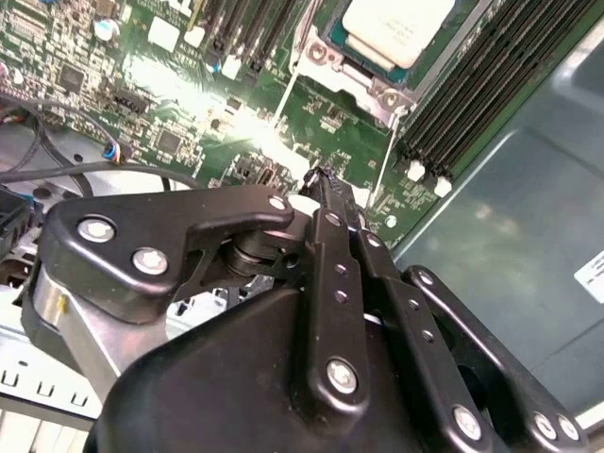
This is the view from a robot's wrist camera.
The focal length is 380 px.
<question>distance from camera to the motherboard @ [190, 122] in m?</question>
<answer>Around 0.215 metres.</answer>
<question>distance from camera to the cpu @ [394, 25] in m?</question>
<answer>Around 0.181 metres.</answer>
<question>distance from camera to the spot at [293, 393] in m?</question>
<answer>Around 0.065 metres.</answer>
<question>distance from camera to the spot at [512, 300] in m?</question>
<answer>Around 0.164 metres.</answer>
